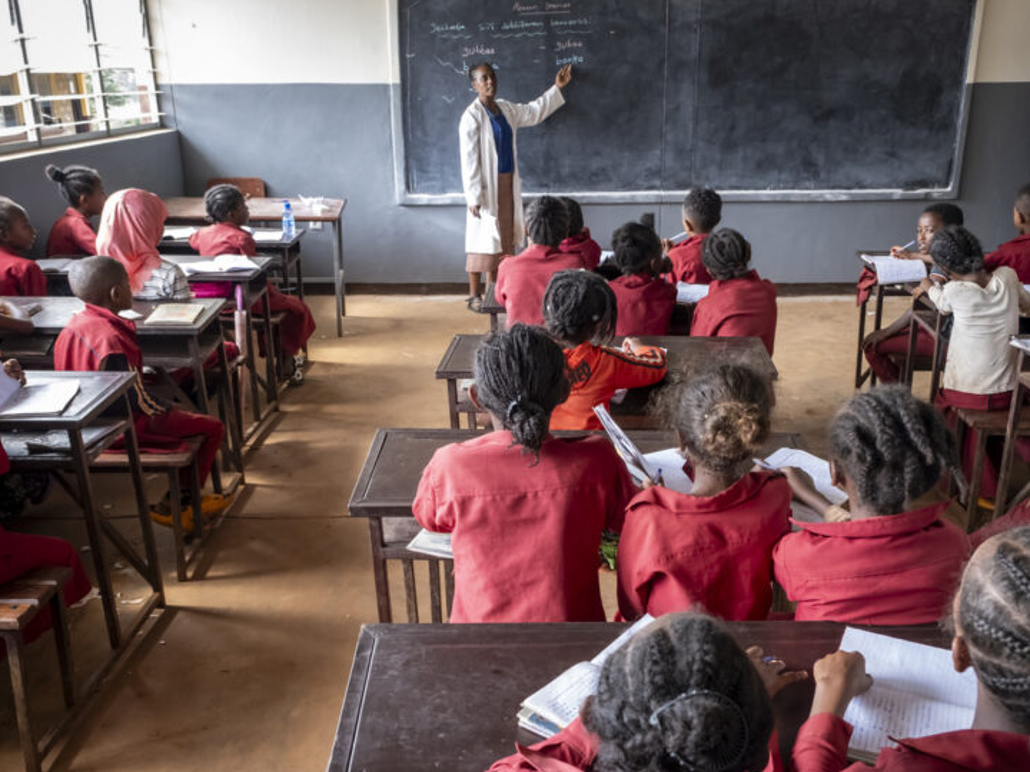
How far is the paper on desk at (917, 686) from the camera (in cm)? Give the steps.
Opposite edges: (844, 712), (974, 712)
Actual size ≈ 17.8 cm
Size in pixels = 974 − 844 = 130 px
Focal length ≈ 970 px
Distance = focal length × actual size ÷ size in pixels = 970 × 17.8 ÷ 130 = 132.8 cm
